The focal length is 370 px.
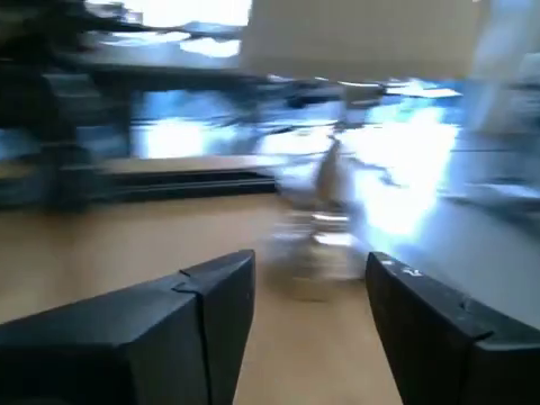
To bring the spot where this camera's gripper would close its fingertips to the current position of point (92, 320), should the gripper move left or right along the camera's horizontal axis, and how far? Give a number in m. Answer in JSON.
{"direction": "left", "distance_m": 0.040}

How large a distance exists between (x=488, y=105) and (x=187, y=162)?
3844 mm

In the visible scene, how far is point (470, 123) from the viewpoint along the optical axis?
12.414ft

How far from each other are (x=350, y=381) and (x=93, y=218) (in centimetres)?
40.0

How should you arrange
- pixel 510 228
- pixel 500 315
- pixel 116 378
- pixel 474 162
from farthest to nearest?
pixel 474 162 → pixel 510 228 → pixel 500 315 → pixel 116 378

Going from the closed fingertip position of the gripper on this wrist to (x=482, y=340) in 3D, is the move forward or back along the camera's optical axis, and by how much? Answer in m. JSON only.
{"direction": "back", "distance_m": 0.052}

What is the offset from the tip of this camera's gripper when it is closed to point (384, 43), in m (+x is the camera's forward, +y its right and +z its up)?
(0.144, 0.066, 0.130)

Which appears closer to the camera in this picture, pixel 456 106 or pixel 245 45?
pixel 245 45

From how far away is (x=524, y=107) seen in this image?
131.34 inches

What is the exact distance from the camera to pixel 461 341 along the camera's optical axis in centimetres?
5.9

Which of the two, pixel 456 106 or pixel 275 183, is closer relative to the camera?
pixel 275 183

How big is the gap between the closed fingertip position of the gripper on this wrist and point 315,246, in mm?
353

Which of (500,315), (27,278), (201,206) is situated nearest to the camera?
(500,315)

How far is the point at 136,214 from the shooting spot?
55.2cm

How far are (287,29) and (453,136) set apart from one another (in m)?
4.212

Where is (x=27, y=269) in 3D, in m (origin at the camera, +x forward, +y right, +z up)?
(0.417, -0.273, -0.075)

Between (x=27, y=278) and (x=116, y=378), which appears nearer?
(x=116, y=378)

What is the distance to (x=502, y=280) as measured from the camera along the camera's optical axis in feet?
6.558

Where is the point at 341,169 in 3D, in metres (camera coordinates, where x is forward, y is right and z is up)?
(0.409, 0.080, 0.037)

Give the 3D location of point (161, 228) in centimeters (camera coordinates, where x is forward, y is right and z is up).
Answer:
(52.8, -15.5, -3.8)

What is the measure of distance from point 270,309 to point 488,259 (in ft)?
7.311

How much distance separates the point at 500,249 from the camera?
2315 mm

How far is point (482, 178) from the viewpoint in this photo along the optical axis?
319.4cm

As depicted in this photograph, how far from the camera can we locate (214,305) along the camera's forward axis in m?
0.074

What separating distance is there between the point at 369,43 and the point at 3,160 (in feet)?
2.068

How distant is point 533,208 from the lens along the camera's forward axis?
2706 mm

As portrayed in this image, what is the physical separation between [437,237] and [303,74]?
7.680 feet
